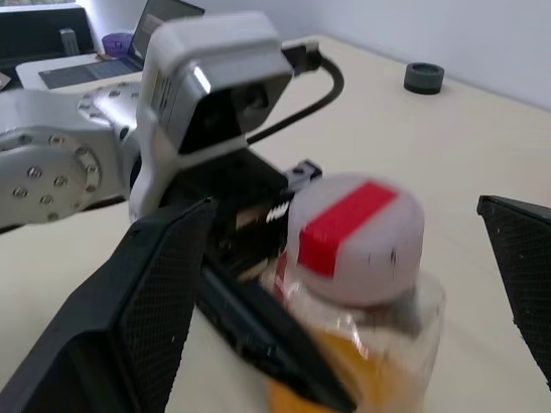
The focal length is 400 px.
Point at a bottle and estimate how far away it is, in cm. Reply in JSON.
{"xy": [346, 279], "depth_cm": 10.8}
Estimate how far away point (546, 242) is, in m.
0.076
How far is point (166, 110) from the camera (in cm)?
14.3
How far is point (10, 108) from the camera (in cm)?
19.2
